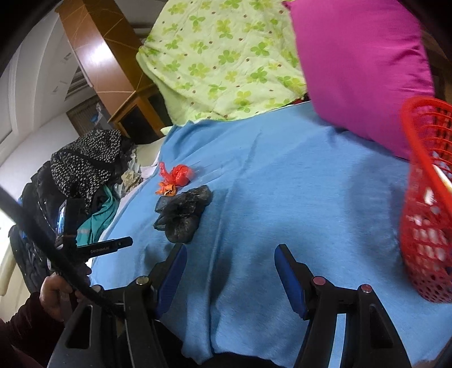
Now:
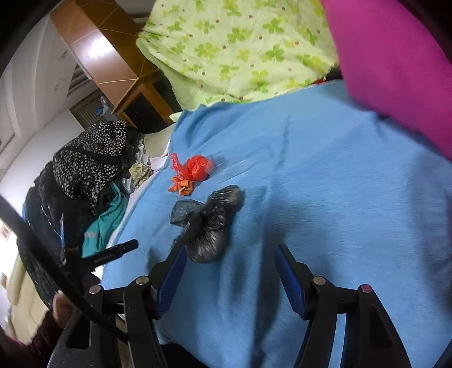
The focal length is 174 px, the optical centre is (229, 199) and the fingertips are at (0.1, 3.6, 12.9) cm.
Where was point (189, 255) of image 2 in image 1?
[168, 236]
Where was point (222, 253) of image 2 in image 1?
[192, 235]
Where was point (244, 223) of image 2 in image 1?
[210, 214]
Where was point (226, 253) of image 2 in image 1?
[195, 235]
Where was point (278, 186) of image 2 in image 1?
[237, 187]
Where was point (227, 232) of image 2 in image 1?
[197, 220]
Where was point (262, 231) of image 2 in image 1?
[222, 218]
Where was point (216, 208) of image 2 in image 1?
[188, 199]
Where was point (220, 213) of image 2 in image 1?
[191, 203]
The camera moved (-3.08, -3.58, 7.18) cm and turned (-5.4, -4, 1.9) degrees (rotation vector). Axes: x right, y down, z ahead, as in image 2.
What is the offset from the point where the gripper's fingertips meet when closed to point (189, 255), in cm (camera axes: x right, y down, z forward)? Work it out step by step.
In image 1: (168, 236)
Lens distortion: small
With the camera's turn undone = (168, 236) rotated by (5.4, 4, -1.9) degrees = (183, 220)
Shift in y = 220 - 255 = -35 px
Pixels from centre = 220 - 199 = 21 px
Depth = (focal length · move down - pixels from centre · move ahead) / shift = (174 · (-3.58) - 21 · 7.18) / (-35) = (-622.92 - 150.78) / (-35) = -773.7 / (-35) = 22.1 cm
Right of the camera ≈ -5.2 cm
Down from the camera ≈ 7.5 cm
Offset = (right, down, depth) - fingertips = (-5.2, 7.5, 22.1) - (0.1, 3.6, 12.9) = (-5.3, 3.9, 9.2) cm
Between the fingers? no
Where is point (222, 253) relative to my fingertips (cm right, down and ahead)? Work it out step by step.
In image 1: (192, 235)
Lens distortion: small
With the camera's turn undone = (192, 235) rotated by (5.4, 4, -1.9) degrees = (206, 219)
Shift in y = 219 - 253 = -34 px
Pixels from centre = 219 - 199 = 20 px
Depth = (focal length · move down - pixels from centre · move ahead) / shift = (174 · (-3.58) - 20 · 7.18) / (-34) = (-622.92 - 143.6) / (-34) = -766.52 / (-34) = 22.5 cm
Right of the camera ≈ -0.8 cm
Down from the camera ≈ 7.2 cm
Offset = (right, down, depth) - fingertips = (-0.8, 7.2, 22.5) - (0.1, 3.6, 12.9) = (-0.9, 3.6, 9.6) cm
Between the fingers? no
